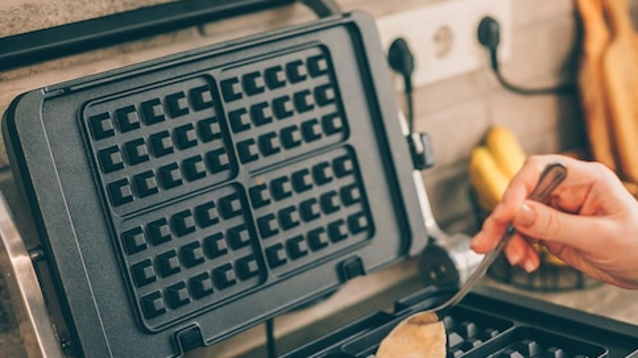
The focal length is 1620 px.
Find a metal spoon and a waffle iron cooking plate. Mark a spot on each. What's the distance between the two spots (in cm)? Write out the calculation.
Metal spoon: pixel (427, 337), depth ≈ 102.9 cm
Waffle iron cooking plate: pixel (214, 190), depth ≈ 111.7 cm
Difference in the image plane ≈ 17.5 cm
Depth difference = 111.7 - 102.9 = 8.8 cm
Straight-line distance = √(difference in the image plane² + depth difference²) = √(17.5² + 8.8²) = 19.6 cm
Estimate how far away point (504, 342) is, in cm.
111.1
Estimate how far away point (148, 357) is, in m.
1.07
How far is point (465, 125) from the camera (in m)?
1.37
